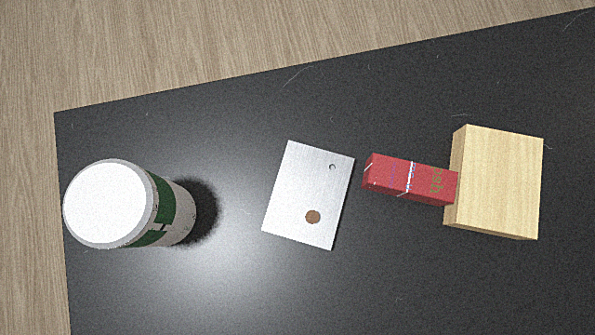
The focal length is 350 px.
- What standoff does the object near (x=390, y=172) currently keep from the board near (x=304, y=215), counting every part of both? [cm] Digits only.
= 1.4
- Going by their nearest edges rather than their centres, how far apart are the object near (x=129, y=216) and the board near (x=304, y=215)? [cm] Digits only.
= 7.0
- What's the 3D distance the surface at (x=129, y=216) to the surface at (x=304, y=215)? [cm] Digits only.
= 16.8
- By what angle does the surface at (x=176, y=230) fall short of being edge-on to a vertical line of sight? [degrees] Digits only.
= 0
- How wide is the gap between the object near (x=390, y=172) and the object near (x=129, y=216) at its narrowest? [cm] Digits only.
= 17.7
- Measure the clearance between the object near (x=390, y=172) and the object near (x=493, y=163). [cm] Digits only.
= 0.5
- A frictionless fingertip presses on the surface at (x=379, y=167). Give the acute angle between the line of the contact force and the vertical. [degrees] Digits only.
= 0
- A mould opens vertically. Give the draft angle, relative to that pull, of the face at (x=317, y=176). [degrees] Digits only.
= 90
